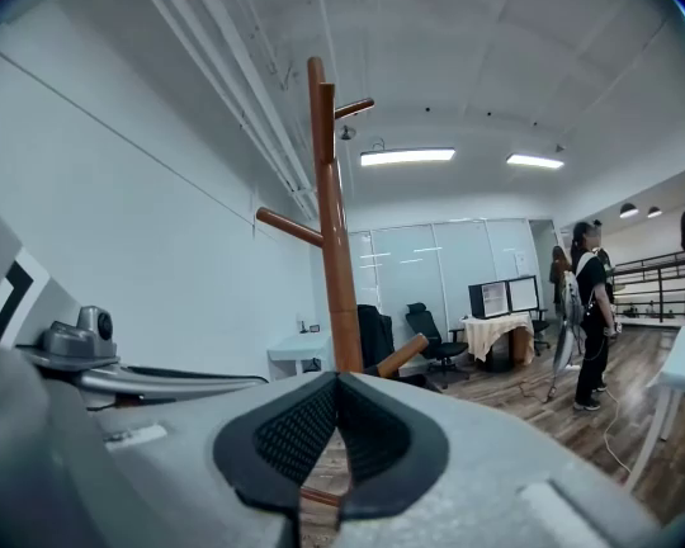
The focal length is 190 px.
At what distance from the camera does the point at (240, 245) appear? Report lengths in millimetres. The point at (240, 245) sits about 1591 mm away.
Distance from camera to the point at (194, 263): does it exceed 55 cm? Yes.
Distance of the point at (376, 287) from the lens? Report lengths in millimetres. I'd estimate 2931 mm.
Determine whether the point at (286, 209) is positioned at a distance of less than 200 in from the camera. Yes.
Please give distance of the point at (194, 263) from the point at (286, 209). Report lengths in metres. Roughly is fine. I get 1.98 m.
